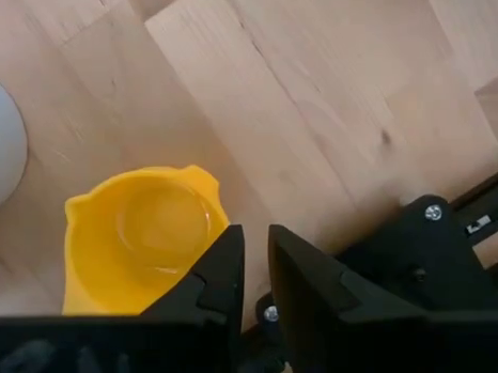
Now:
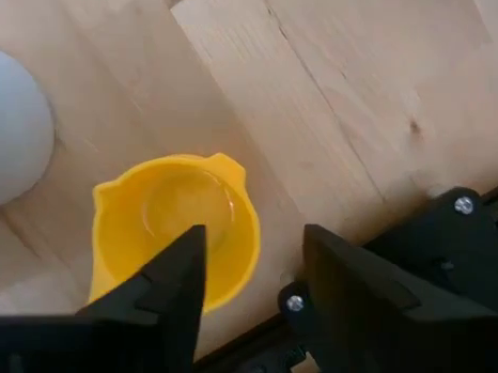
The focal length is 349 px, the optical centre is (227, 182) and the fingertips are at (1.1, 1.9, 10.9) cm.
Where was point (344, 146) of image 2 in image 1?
[319, 158]
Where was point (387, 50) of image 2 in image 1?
[357, 63]
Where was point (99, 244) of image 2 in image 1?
[72, 257]
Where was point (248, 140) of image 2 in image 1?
[222, 152]
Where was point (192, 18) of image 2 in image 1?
[167, 33]
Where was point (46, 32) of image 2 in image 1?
[18, 45]
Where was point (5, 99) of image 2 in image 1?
out of view
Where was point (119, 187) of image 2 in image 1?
[91, 200]
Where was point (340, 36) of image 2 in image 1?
[312, 50]
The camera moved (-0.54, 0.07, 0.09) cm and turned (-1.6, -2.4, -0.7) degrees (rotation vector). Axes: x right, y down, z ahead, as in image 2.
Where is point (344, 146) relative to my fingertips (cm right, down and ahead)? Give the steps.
Same point in image 1: (319, 158)
Lens distortion: small
With the camera's turn undone = (319, 158) rotated by (1.6, 2.4, 0.7) degrees = (335, 149)
Disparity in x = 335 − 344 = -9 px, too small to triangulate
Depth by eye ≈ 19.6 cm
Right of the camera = (x − centre x) × depth / focal length = (344 − 227) × 19.6 / 349 = 6.6 cm
Down from the camera = (y − centre y) × depth / focal length = (146 − 182) × 19.6 / 349 = -2.0 cm
From the fingertips = (right, down, depth) − fingertips = (6.6, -2.0, 19.6) − (1.1, 1.9, 10.9) = (5.5, -3.9, 8.7) cm
Between the fingers? no
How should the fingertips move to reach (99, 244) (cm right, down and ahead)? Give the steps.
Same point in image 1: (72, 257)
Lens distortion: small, but the parallax is too slight for a reliable depth
Depth by eye ≈ 16.1 cm
Right of the camera = (x − centre x) × depth / focal length = (99 − 227) × 16.1 / 349 = -5.9 cm
Down from the camera = (y − centre y) × depth / focal length = (244 − 182) × 16.1 / 349 = 2.9 cm
From the fingertips = (right, down, depth) − fingertips = (-5.9, 2.9, 16.1) − (1.1, 1.9, 10.9) = (-7.0, 1.0, 5.2) cm
Between the fingers? no
